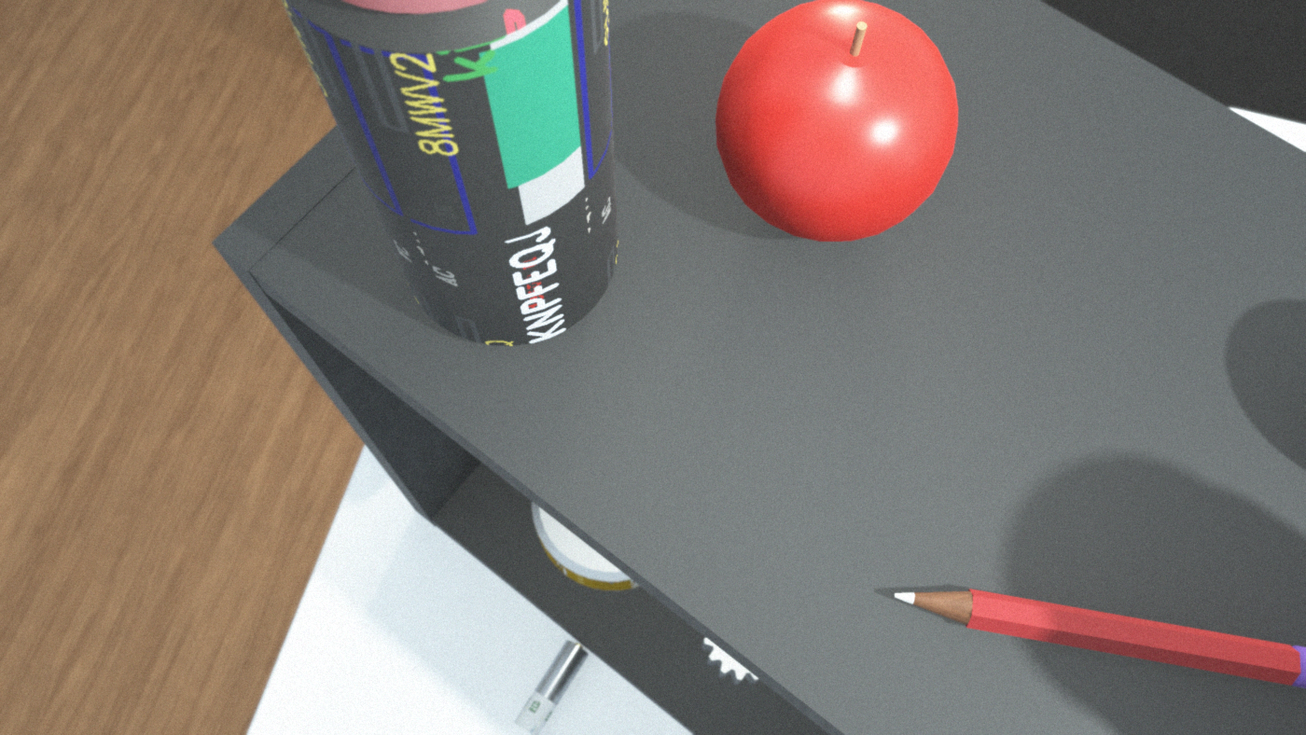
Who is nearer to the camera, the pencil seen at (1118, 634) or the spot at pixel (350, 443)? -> The pencil seen at (1118, 634).
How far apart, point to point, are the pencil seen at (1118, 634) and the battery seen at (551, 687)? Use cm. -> 35.2 centimetres.
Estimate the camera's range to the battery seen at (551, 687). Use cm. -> 56.4 centimetres.
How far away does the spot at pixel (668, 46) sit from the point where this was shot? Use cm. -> 35.2 centimetres.
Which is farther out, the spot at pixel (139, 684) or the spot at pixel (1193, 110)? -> The spot at pixel (139, 684).
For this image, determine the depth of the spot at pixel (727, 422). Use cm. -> 30.3 centimetres.
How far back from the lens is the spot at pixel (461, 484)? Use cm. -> 60.3 centimetres.
